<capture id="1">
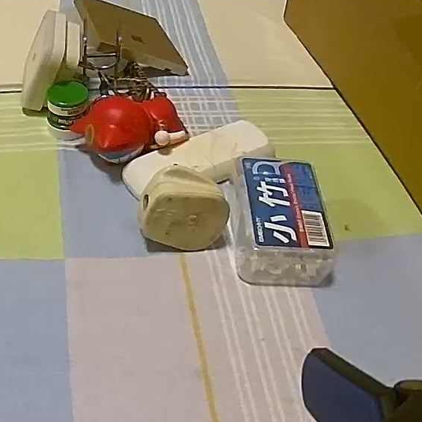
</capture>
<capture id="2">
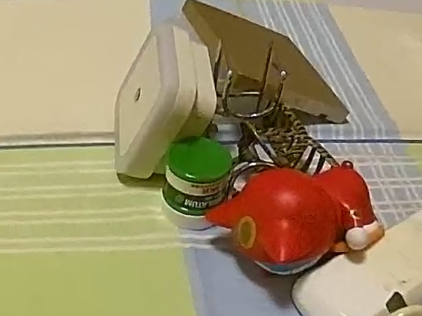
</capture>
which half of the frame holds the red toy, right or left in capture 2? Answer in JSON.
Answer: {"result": "right"}
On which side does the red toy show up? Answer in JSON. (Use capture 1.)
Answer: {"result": "left"}
